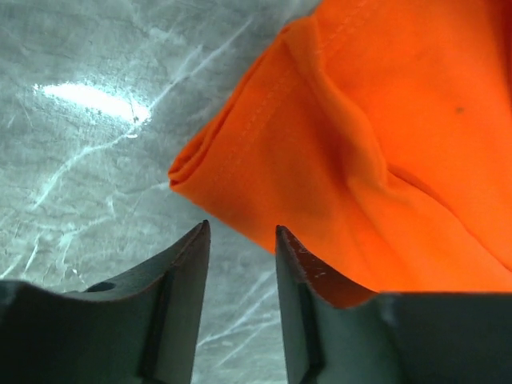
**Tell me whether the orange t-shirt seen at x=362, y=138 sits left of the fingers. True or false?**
false

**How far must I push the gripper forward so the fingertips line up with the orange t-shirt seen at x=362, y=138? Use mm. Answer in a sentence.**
Along the tool axis, the orange t-shirt seen at x=362, y=138 sits beyond the tool tip by 30 mm.

